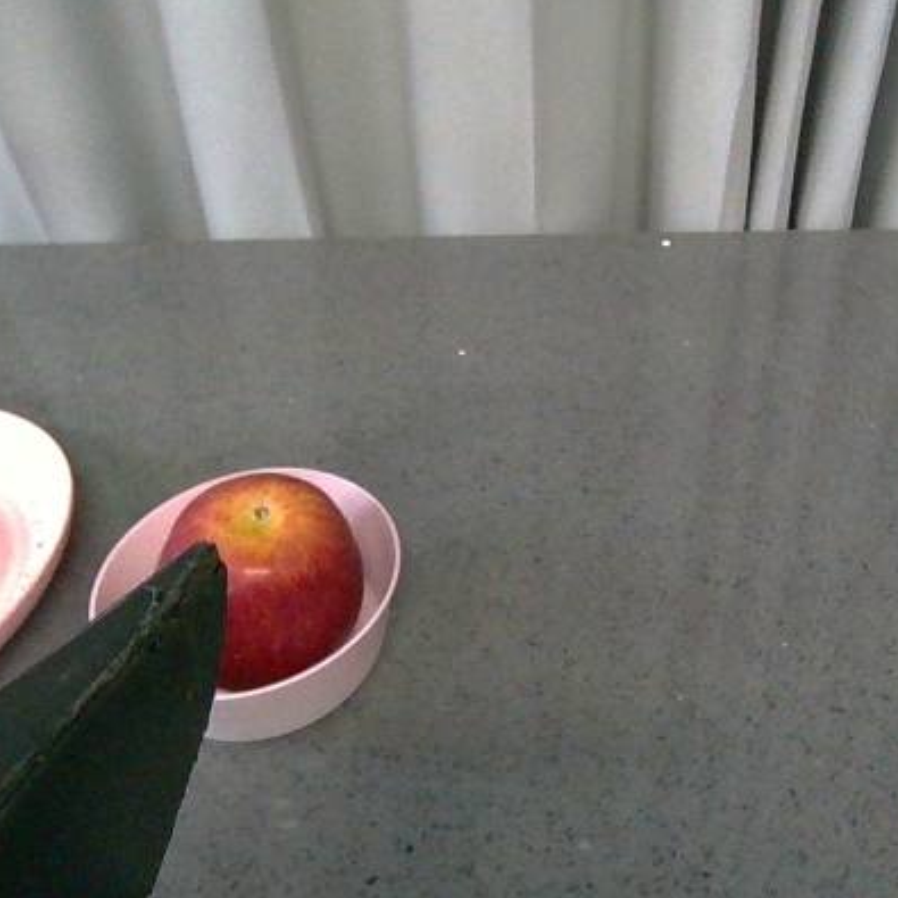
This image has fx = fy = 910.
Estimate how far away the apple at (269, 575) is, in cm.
35.0
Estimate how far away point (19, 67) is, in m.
0.64
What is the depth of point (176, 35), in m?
0.64
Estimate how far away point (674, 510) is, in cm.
44.5
